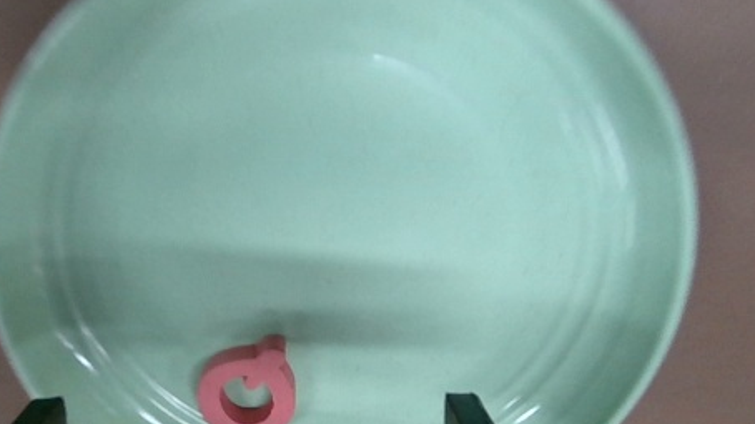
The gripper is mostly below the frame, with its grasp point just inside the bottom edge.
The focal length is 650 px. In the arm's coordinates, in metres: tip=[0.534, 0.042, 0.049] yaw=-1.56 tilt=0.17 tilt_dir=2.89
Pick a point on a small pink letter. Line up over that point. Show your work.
Small pink letter: at (248, 388)
Spot straight below the gripper: (269, 317)
Offset right in the image ≈ -0.006 m
Offset up in the image ≈ -0.022 m
Image right, in the arm's axes = (cos(yaw), sin(yaw)) = (cos(-1.56), sin(-1.56)) = (0.011, -1.000)
Image up, in the arm's axes = (-sin(yaw), cos(yaw)) = (1.000, 0.011)
Move = offset right × image right + offset up × image up = -0.006 × (0.011, -1.000) + (-0.022) × (1.000, 0.011) = (-0.022, 0.006) m
Target = tip + move = (0.534, 0.042) + (-0.022, 0.006) = (0.512, 0.048) m
Length of the move = √((-0.022)² + 0.006²) = 0.023 m
Lined up before moving (within 0.02 m)? 0.023 ≥ 0.02, so no
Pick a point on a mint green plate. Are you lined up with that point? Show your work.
Mint green plate: at (426, 35)
Spot straight below the gripper: (269, 317)
Offset right in the image ≈ 0.046 m
Offset up in the image ≈ 0.089 m
Image right, in the arm's axes = (cos(yaw), sin(yaw)) = (cos(-1.56), sin(-1.56)) = (0.011, -1.000)
Image up, in the arm's axes = (-sin(yaw), cos(yaw)) = (1.000, 0.011)
Move = offset right × image right + offset up × image up = 0.046 × (0.011, -1.000) + 0.089 × (1.000, 0.011) = (0.090, -0.045) m
Target = tip + move = (0.534, 0.042) + (0.090, -0.045) = (0.624, -0.003) m
Length of the move = √(0.090² + (-0.045)²) = 0.101 m
Lined up (within 0.02 m)? 0.101 ≥ 0.02, so no
